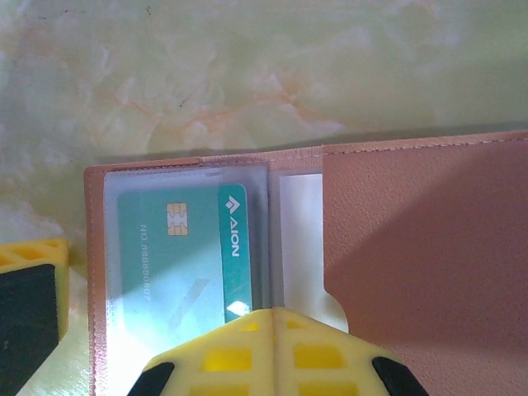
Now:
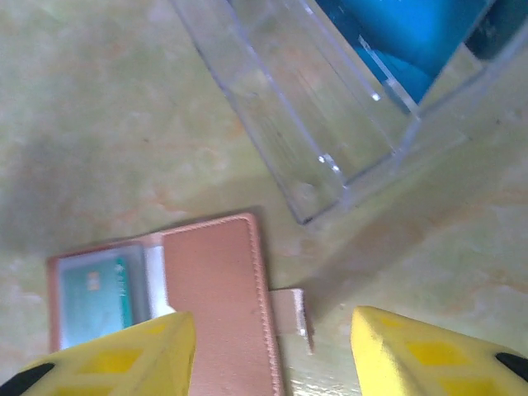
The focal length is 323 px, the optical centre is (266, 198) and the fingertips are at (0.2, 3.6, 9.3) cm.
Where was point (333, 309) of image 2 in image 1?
out of view
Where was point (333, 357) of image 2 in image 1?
out of view
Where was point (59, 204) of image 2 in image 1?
[96, 85]
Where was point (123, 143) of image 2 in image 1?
out of view
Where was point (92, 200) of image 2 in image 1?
[154, 84]
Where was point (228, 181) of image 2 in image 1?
[462, 72]
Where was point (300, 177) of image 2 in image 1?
out of view
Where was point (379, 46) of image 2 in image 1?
out of view
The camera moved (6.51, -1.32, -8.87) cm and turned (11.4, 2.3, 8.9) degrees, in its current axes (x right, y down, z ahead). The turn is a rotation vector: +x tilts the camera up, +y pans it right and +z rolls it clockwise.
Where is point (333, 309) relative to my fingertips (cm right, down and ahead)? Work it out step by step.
In image 1: out of view, so can't triangulate
Depth ≈ 15.2 cm
Right of the camera = (x - centre x) * depth / focal length = (333 - 266) * 15.2 / 323 = 3.2 cm
Down from the camera = (y - centre y) * depth / focal length = (309 - 198) * 15.2 / 323 = 5.2 cm
Offset = (right, down, depth) - fingertips = (3.2, 5.2, 15.2) - (0.2, 3.6, 9.3) = (3.0, 1.6, 5.9) cm
Is that point where the fingertips would close? no
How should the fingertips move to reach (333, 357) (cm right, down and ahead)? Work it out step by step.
In image 1: out of view, so can't triangulate
Depth ≈ 14.9 cm
Right of the camera = (x - centre x) * depth / focal length = (333 - 266) * 14.9 / 323 = 3.1 cm
Down from the camera = (y - centre y) * depth / focal length = (357 - 198) * 14.9 / 323 = 7.3 cm
Offset = (right, down, depth) - fingertips = (3.1, 7.3, 14.9) - (0.2, 3.6, 9.3) = (2.9, 3.7, 5.6) cm
Is that point where the fingertips would close? no
